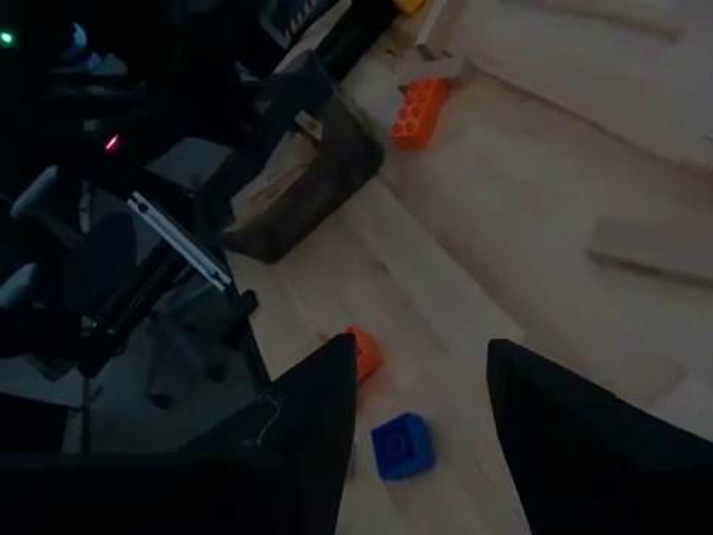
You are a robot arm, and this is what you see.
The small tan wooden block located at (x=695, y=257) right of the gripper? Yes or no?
Yes
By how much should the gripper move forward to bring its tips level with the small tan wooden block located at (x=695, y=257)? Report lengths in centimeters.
About 14.3 centimeters
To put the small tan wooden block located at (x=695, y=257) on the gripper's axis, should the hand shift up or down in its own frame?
Down
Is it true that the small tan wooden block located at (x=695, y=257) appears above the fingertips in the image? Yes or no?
Yes
